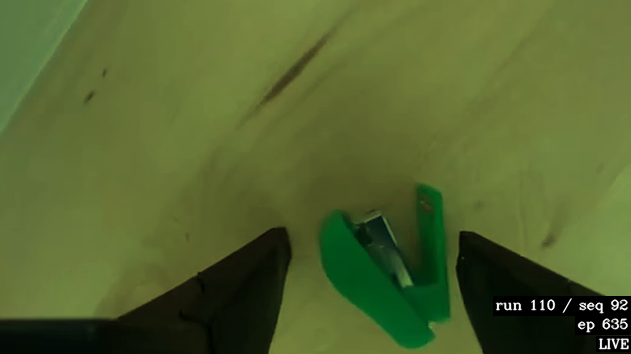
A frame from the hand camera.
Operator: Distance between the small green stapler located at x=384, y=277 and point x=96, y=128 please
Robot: approx. 78mm
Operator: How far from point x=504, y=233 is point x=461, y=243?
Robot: approx. 13mm
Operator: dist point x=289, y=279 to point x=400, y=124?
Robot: approx. 50mm
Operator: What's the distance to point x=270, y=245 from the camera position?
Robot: approx. 93mm
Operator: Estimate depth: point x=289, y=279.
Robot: approx. 103mm
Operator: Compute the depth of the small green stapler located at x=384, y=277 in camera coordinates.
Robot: approx. 84mm
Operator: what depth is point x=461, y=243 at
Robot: approx. 100mm
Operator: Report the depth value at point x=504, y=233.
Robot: approx. 102mm
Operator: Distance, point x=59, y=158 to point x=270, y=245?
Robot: approx. 57mm
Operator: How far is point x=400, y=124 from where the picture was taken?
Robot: approx. 97mm
